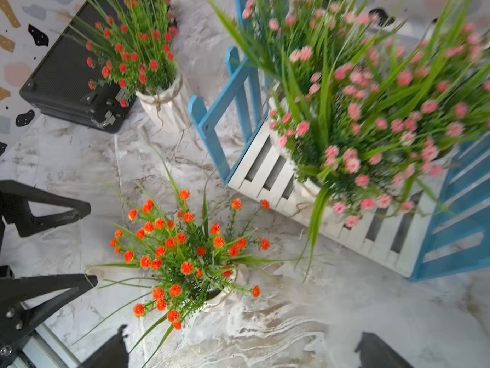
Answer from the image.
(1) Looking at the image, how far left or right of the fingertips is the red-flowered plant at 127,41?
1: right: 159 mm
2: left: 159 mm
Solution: 2
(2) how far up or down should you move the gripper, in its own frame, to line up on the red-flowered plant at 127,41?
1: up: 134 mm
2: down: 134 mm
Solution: 1
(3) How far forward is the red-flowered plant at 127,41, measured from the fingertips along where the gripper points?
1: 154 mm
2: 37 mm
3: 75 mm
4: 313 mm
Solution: 4
